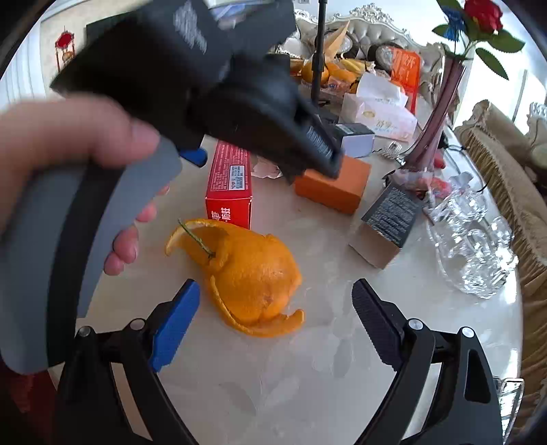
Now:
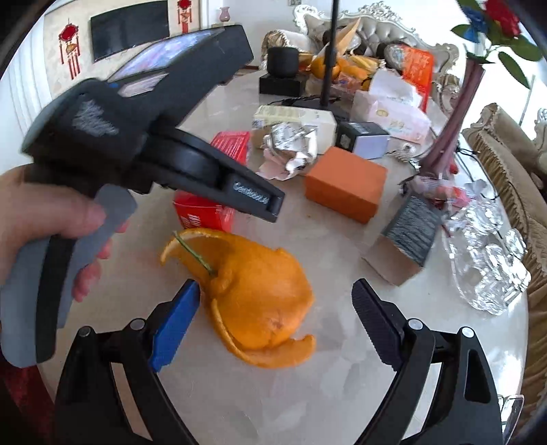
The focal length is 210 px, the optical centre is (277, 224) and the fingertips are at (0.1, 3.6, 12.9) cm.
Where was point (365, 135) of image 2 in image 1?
[351, 135]
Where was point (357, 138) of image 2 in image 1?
[343, 138]
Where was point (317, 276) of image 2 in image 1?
[306, 261]
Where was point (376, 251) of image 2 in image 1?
[360, 237]
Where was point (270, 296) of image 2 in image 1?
[261, 273]
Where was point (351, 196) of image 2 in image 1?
[337, 190]
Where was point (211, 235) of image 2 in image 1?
[210, 224]
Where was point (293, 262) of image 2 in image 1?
[282, 246]
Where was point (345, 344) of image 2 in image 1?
[334, 322]
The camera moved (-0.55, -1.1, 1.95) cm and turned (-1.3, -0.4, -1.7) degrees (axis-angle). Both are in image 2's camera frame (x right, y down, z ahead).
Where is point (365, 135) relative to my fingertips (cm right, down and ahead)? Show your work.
Match in image 1: (351, 135)
Lens distortion: too large to triangulate
Estimated depth ≈ 22.5 cm
Right of the camera ≈ 10.9 cm
Down from the camera ≈ -10.9 cm
From the fingertips = (right, down, depth) − fingertips = (10.9, -10.9, 22.5) − (0.1, 3.6, 12.9) = (10.8, -14.5, 9.6) cm
If I closed now, would that point be between the fingertips? no
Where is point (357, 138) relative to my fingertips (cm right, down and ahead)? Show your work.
Match in image 1: (343, 138)
Lens distortion: too large to triangulate
Estimated depth ≈ 22.4 cm
Right of the camera ≈ 9.6 cm
Down from the camera ≈ -10.3 cm
From the fingertips = (right, down, depth) − fingertips = (9.6, -10.3, 22.4) − (0.1, 3.6, 12.9) = (9.5, -13.9, 9.5) cm
If I closed now, would that point be between the fingertips? no
